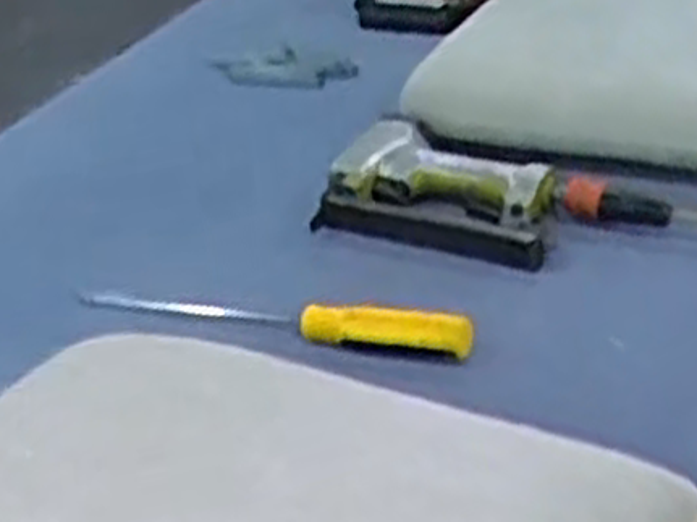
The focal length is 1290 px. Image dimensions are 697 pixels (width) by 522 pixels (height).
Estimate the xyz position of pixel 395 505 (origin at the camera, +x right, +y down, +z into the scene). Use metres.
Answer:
(0.021, 0.113, 0.608)

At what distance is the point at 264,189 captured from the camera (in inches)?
47.65

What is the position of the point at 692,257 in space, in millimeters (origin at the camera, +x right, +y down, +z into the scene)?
(231, -3, 886)

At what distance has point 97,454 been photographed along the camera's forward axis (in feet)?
2.12

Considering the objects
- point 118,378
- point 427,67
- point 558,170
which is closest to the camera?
point 118,378

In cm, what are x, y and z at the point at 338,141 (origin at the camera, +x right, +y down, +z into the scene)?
(-1.0, -11.7, 125.9)

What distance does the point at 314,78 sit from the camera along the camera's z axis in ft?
4.10

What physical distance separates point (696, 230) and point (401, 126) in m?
0.24

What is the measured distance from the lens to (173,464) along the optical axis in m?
0.64

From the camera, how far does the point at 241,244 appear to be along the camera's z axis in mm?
1229

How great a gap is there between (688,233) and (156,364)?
0.40 m

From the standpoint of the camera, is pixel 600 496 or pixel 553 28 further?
pixel 553 28

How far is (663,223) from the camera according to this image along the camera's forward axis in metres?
0.92

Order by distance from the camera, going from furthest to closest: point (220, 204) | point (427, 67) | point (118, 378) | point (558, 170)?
point (220, 204), point (427, 67), point (558, 170), point (118, 378)

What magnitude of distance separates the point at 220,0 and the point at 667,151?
60.5 cm

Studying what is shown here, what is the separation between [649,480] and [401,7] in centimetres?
77.8

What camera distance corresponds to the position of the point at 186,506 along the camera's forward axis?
24.17 inches

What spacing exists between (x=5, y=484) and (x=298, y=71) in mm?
688

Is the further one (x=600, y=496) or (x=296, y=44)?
(x=296, y=44)

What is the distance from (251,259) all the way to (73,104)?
26.6 centimetres

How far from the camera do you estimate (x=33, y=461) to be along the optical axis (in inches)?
25.53

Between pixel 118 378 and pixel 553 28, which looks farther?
pixel 553 28

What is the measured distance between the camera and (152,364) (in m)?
0.73
